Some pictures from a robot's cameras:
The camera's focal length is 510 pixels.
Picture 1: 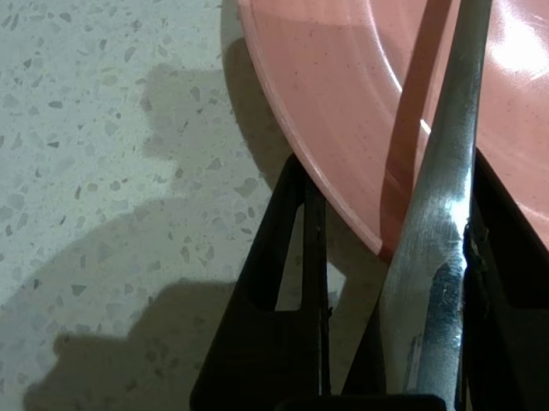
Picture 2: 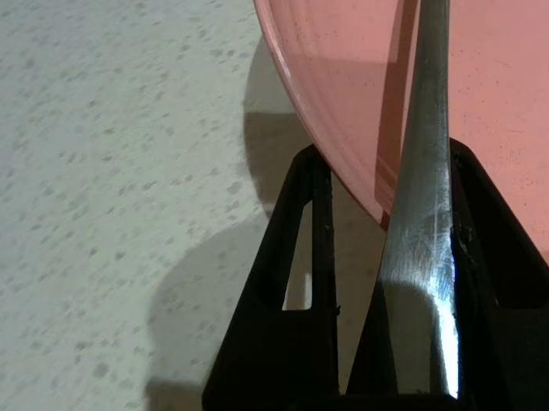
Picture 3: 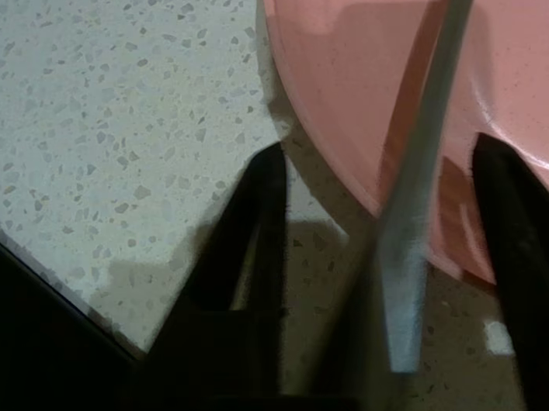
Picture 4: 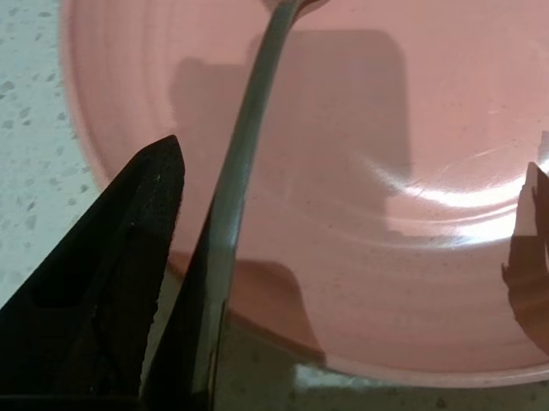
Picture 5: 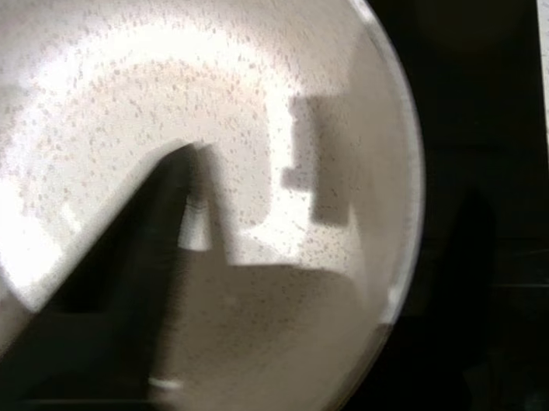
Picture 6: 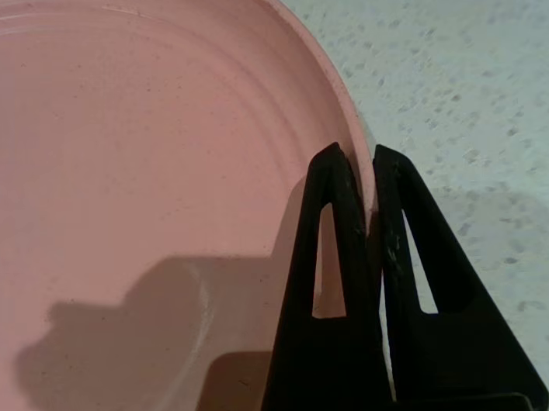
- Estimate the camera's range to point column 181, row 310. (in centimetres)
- ~15.7 cm
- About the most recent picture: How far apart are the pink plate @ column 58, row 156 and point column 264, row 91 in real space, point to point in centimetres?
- ~7.4 cm
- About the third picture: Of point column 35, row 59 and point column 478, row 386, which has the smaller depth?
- point column 478, row 386
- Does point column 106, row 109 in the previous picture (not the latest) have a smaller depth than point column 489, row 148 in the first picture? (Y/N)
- N
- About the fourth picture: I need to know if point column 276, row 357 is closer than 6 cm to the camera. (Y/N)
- N
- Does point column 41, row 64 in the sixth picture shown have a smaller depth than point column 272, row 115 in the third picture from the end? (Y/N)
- N
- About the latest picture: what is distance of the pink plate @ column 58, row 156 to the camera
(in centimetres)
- ~18.3 cm
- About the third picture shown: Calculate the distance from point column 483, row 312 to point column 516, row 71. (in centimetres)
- ~7.1 cm
